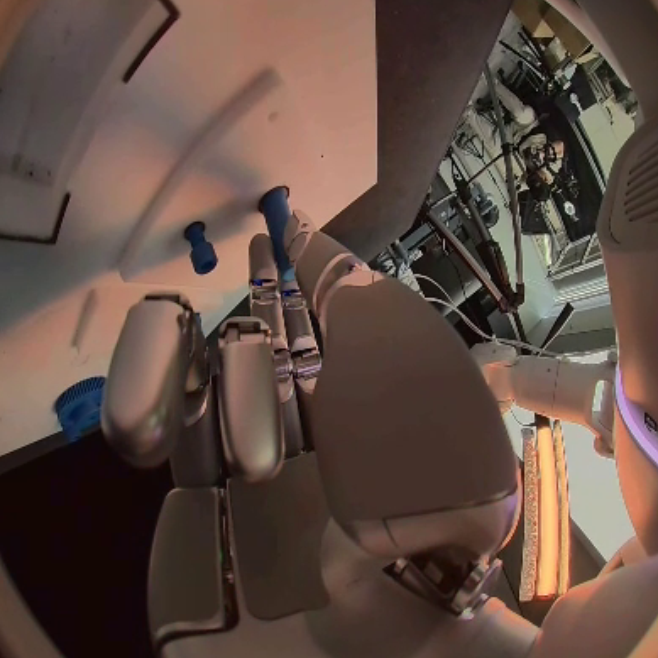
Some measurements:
How much distance separates the camera from pixel (376,230)? Report lengths in mm. Looking through the camera, pixel (376,230) is about 397 mm away.
Given pixel (222,88) and pixel (469,153), return the one closer to the camera. In the comparison between pixel (222,88) and pixel (469,153), the closer to the camera is pixel (222,88).
Check whether pixel (180,263) lies at a greater depth than pixel (482,357). Reply YES or NO. NO
